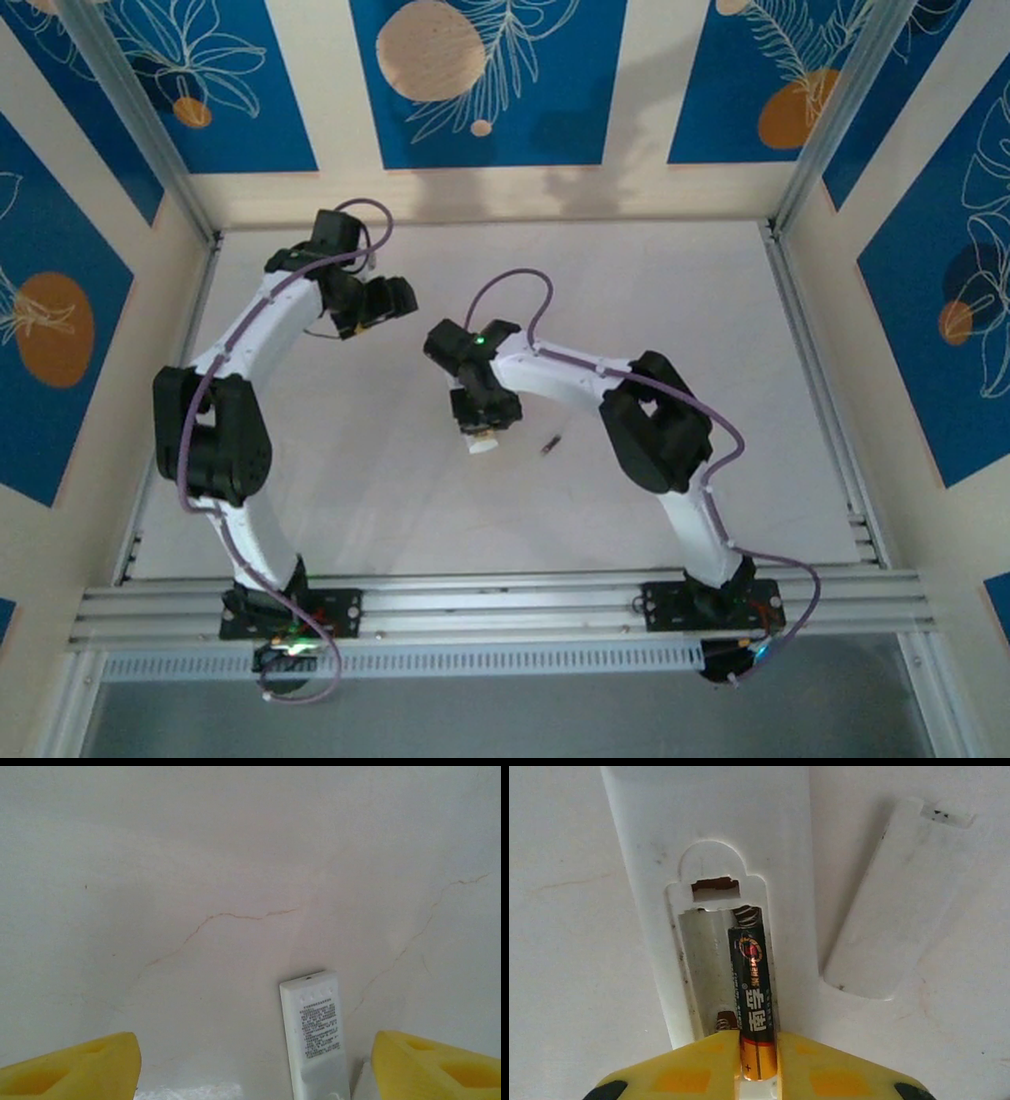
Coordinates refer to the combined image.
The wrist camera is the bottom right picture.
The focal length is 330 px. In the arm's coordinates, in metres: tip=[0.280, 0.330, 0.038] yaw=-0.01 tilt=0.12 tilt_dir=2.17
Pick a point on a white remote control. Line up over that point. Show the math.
White remote control: at (715, 822)
Where the gripper would land: (760, 1047)
Gap right in the image ≈ -0.011 m
Gap up in the image ≈ 0.061 m
Image right, in the arm's axes = (cos(yaw), sin(yaw)) = (cos(-0.01), sin(-0.01)) = (1.000, -0.010)
Image up, in the arm's axes = (-sin(yaw), cos(yaw)) = (0.010, 1.000)
Move = gap right × image right + gap up × image up = -0.011 × (1.000, -0.010) + 0.061 × (0.010, 1.000) = (-0.010, 0.061) m
Target = tip + move = (0.280, 0.330) + (-0.010, 0.061) = (0.270, 0.391) m
Distance to move = √((-0.010)² + 0.061²) = 0.062 m
Lined up to begin with (within 0.02 m)? 0.062 ≥ 0.02, so no
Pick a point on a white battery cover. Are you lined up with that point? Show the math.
White battery cover: at (899, 897)
Where the gripper would land: (760, 1047)
Gap right in the image ≈ 0.038 m
Gap up in the image ≈ 0.041 m
Image right, in the arm's axes = (cos(yaw), sin(yaw)) = (cos(-0.01), sin(-0.01)) = (1.000, -0.010)
Image up, in the arm's axes = (-sin(yaw), cos(yaw)) = (0.010, 1.000)
Move = gap right × image right + gap up × image up = 0.038 × (1.000, -0.010) + 0.041 × (0.010, 1.000) = (0.038, 0.041) m
Target = tip + move = (0.280, 0.330) + (0.038, 0.041) = (0.318, 0.371) m
Distance to move = √(0.038² + 0.041²) = 0.056 m
Lined up (within 0.02 m)? 0.056 ≥ 0.02, so no
